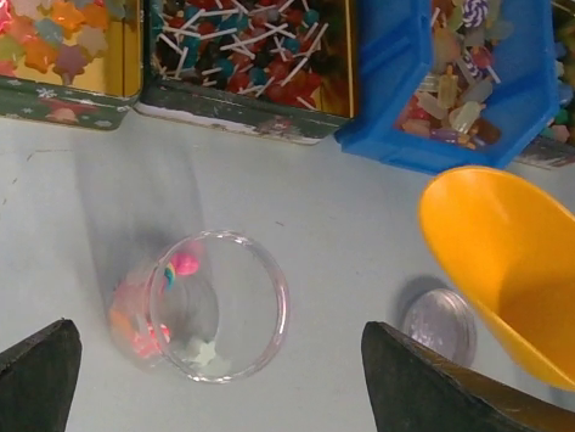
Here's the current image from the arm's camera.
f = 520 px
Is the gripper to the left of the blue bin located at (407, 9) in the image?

Yes.

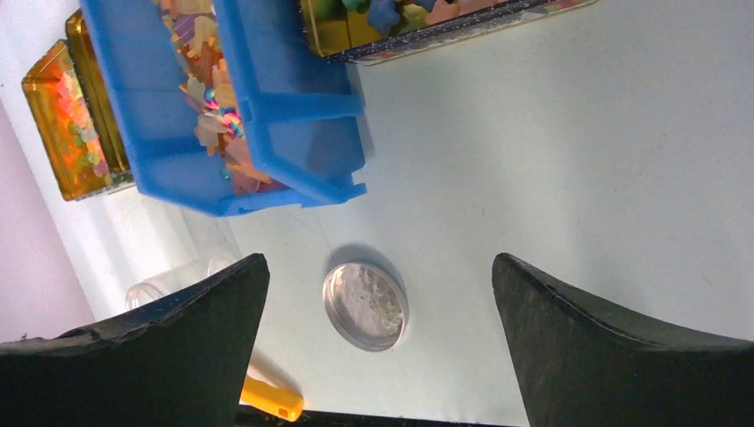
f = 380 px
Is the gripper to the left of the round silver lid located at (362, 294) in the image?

No.

